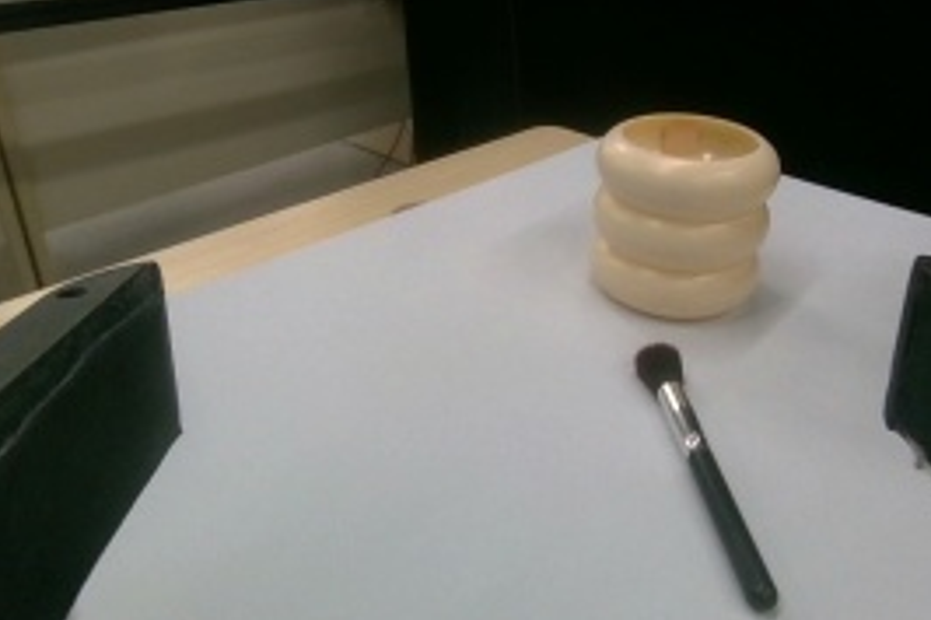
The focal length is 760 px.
- How much jaw opening does the cream ribbed cup require in millimeters?
= 96
